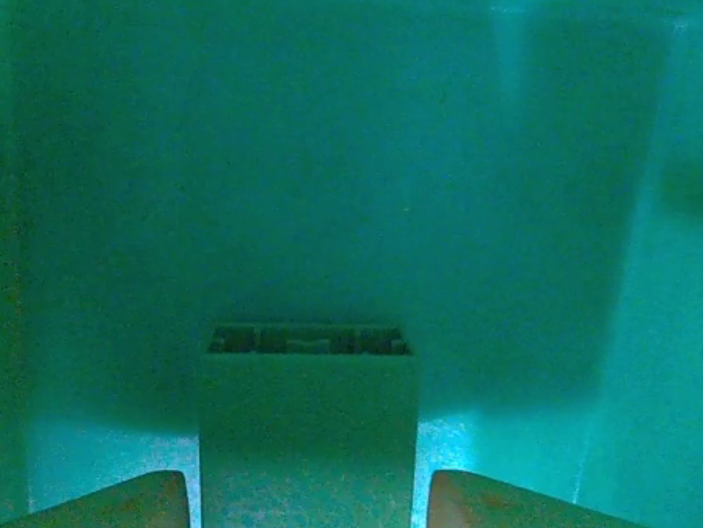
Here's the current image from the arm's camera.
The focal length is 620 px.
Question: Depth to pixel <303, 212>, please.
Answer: Around 94 millimetres.

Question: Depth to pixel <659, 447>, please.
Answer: Around 96 millimetres.

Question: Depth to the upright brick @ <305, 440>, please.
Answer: Around 87 millimetres.

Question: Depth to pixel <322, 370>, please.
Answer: Around 87 millimetres.

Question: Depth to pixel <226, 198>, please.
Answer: Around 93 millimetres.

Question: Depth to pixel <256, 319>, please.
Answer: Around 98 millimetres.

